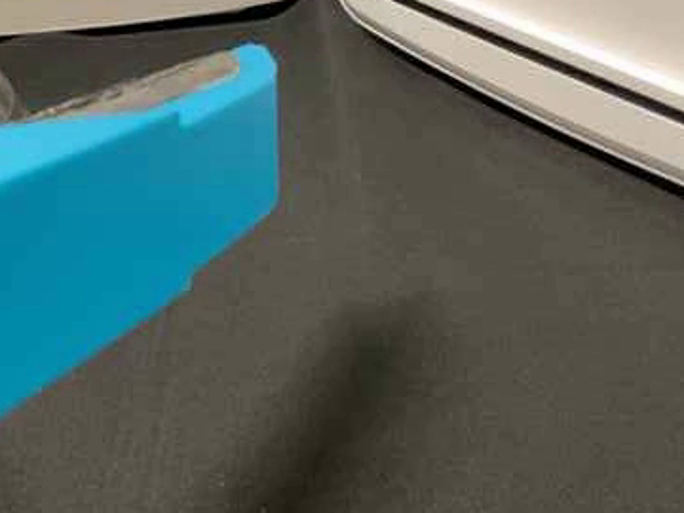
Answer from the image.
1. What's the camera's distance to the spot at <360, 356>? Tell me briefly.
It's 0.236m away.
2. How far does the spot at <240, 23> lie from the point of view of this shot? Tell me briefly.
Roughly 0.384m.
3. Determine whether the spot at <29, 73> is positioned at a distance of less than 0.5m from the camera.
Yes.
